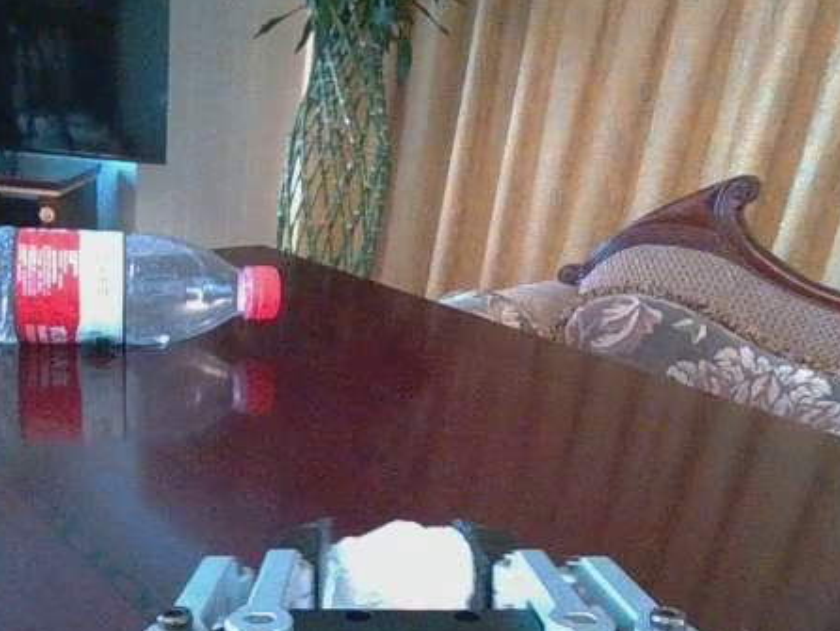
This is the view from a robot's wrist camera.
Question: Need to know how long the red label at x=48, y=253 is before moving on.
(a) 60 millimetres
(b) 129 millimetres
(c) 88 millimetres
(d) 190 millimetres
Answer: (a)

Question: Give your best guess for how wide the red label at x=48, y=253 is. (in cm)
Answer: 3.1 centimetres

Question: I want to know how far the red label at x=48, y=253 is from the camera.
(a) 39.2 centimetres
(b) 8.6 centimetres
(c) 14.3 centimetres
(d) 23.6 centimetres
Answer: (a)

